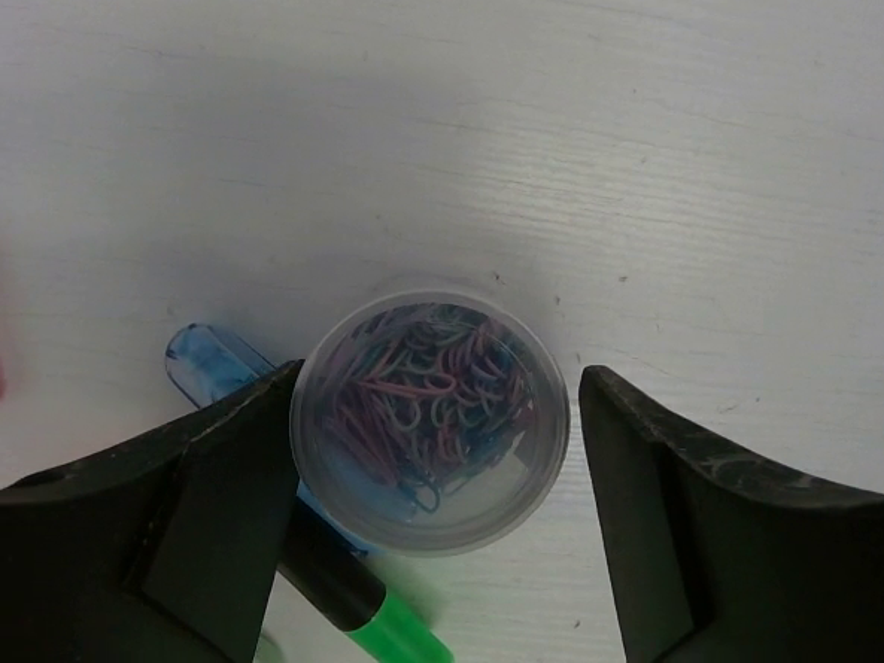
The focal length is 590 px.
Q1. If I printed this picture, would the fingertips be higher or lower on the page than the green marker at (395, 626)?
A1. higher

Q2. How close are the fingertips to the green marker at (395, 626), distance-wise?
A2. 3.1 in

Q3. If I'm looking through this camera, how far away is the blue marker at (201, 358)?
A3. 6.2 in

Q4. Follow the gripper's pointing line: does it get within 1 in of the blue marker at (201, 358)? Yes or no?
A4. no

